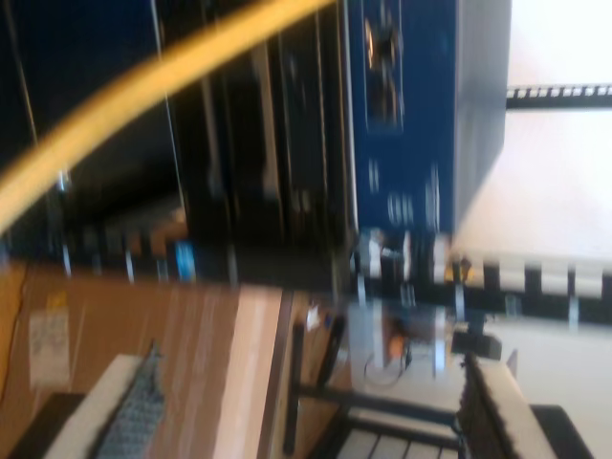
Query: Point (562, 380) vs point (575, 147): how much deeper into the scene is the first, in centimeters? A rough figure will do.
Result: around 53 centimetres
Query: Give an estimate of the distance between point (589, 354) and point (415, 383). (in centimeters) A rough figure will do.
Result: around 50 centimetres
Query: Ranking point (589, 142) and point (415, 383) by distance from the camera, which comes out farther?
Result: point (415, 383)
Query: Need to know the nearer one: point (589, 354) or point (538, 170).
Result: point (538, 170)
